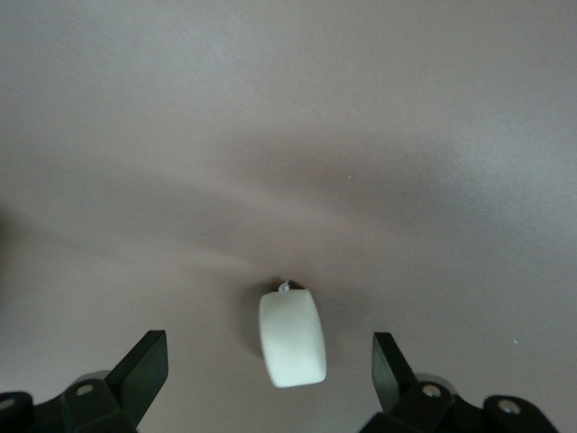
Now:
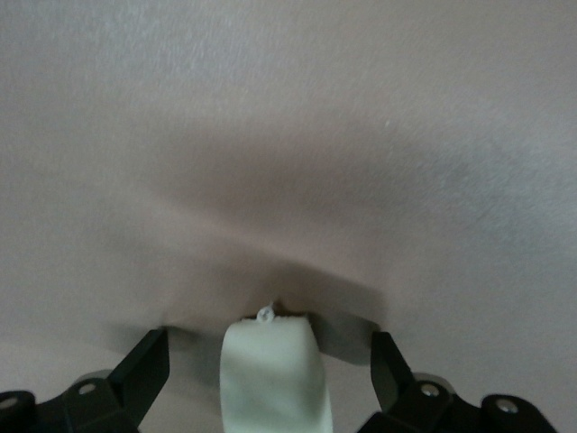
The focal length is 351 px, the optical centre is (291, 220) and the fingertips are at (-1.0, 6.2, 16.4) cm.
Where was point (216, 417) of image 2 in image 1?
[256, 357]
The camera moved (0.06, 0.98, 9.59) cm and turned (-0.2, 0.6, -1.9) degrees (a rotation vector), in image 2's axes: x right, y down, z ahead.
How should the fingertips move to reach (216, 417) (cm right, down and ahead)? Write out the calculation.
Same point in image 1: (256, 357)
Lens distortion: small
Without the rotation = (256, 357) rotated by (0.2, -0.6, 1.9) degrees = (248, 354)
Disparity in y = 354 - 417 = -63 px
Pixels from centre = 354 - 220 = 134 px
Depth = (focal length * move down - pixels from centre * move ahead) / disparity = (351 * 0.98 - 134 * 9.59) / (-63) = (343.98 - 1285.06) / (-63) = -941.08 / (-63) = 14.9 cm
Right of the camera = (x - centre x) * depth / focal length = (216 - 291) * 14.9 / 351 = -3.2 cm
Down from the camera = (y - centre y) * depth / focal length = (417 - 220) * 14.9 / 351 = 8.4 cm
Offset = (right, down, depth) - fingertips = (-3.2, 8.4, 14.9) - (-1.0, 6.2, 16.4) = (-2.2, 2.2, -1.5) cm
If I closed now, would that point be between the fingertips? no
